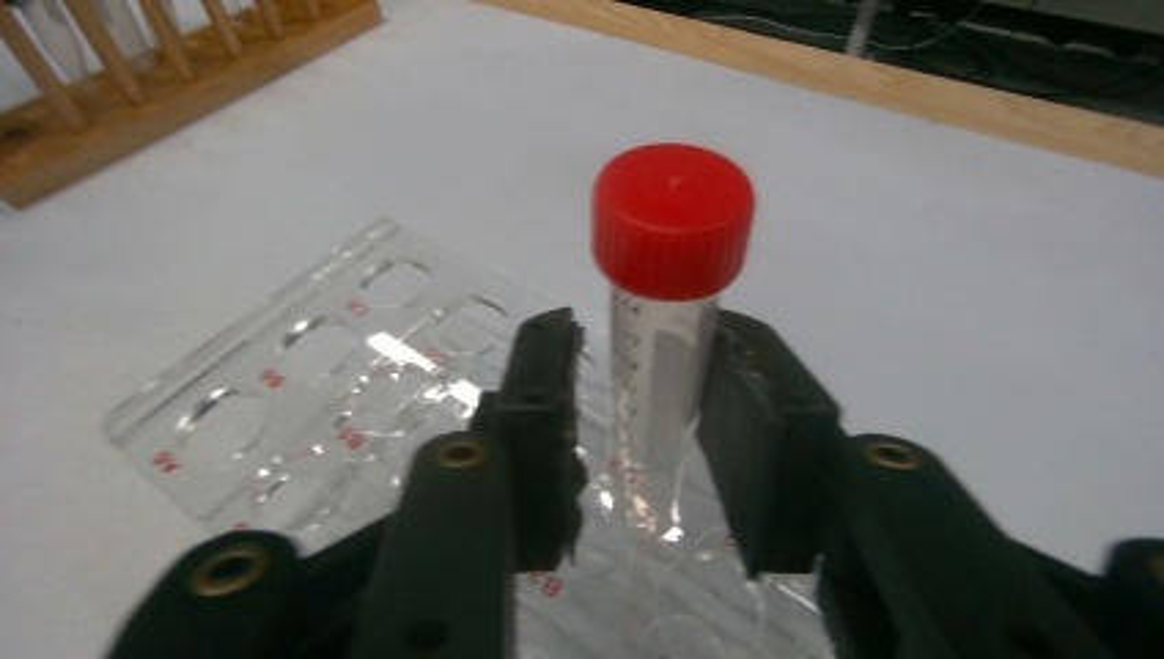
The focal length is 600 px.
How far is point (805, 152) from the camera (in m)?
0.298
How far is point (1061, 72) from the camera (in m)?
1.577
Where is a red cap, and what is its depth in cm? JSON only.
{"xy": [673, 190], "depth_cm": 6.2}
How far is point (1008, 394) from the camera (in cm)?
20.3
